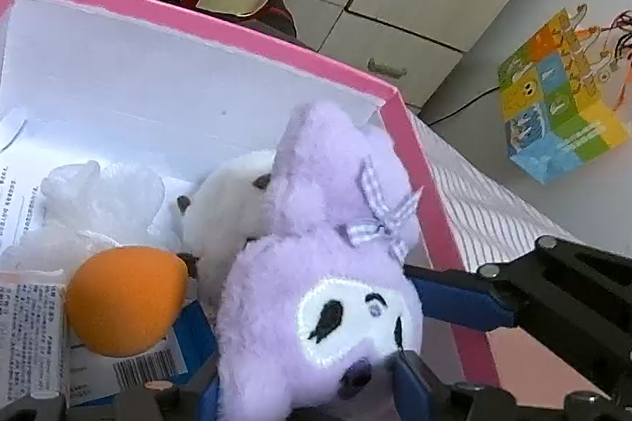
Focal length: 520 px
If I put my fingers on the right side of the orange ball, from the camera's view, are they between the orange ball and the purple plush toy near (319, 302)?
Answer: Yes
If a hand at the photo's centre reaches for the orange ball, does it go left or right?
Answer: Left
